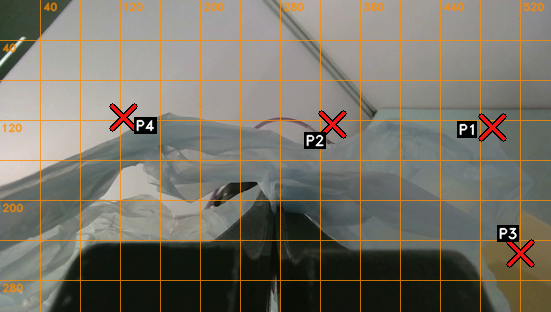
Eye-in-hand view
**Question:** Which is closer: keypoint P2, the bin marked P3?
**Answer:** bin marked P3

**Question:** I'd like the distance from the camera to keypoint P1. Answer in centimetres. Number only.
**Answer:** 71.5

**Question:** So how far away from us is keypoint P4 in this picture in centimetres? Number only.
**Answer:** 76.1

